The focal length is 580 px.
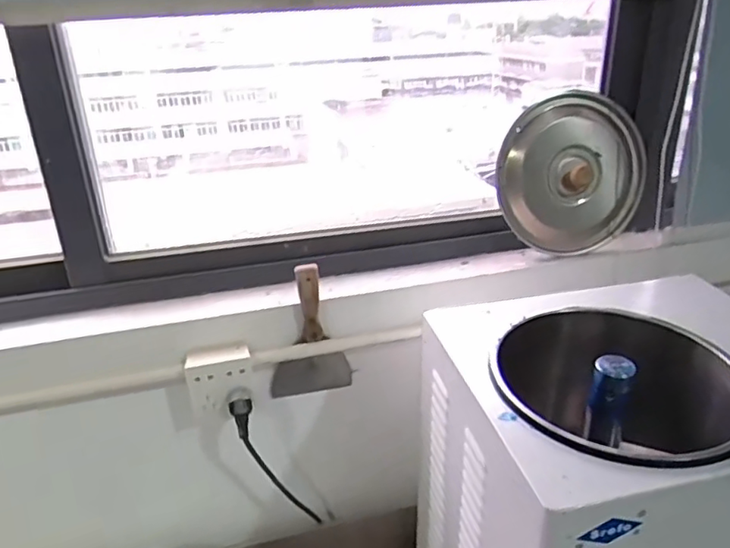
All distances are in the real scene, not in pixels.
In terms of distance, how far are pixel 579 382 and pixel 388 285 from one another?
33.1cm

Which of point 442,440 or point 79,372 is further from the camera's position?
point 79,372

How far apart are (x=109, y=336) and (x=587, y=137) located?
792 mm

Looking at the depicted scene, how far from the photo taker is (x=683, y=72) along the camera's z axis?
832 millimetres

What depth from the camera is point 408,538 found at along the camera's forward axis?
1021 millimetres

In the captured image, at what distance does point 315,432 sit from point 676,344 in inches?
23.53

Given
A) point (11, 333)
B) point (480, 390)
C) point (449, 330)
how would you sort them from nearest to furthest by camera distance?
point (480, 390) → point (449, 330) → point (11, 333)

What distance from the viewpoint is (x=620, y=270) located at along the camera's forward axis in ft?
3.413

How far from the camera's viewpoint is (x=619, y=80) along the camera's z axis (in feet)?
3.293

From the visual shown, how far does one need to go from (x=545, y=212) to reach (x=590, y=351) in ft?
1.173

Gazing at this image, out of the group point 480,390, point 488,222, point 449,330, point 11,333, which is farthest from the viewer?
point 488,222

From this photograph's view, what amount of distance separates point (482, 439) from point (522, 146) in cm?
54.5

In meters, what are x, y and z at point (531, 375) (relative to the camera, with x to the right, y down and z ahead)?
(0.202, 0.123, 0.705)

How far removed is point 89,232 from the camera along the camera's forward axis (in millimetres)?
805

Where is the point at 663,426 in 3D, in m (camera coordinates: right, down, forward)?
(0.370, 0.188, 0.718)

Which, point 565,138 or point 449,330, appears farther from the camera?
point 565,138

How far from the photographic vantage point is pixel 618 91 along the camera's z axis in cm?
100.8

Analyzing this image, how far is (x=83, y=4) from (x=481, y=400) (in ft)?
2.091

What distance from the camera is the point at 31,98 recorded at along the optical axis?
71.1 centimetres

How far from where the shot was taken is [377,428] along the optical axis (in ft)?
3.285

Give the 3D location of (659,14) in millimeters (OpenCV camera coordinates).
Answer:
(460, -405, 905)

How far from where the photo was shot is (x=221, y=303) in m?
0.866

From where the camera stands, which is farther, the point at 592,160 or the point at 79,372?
the point at 592,160
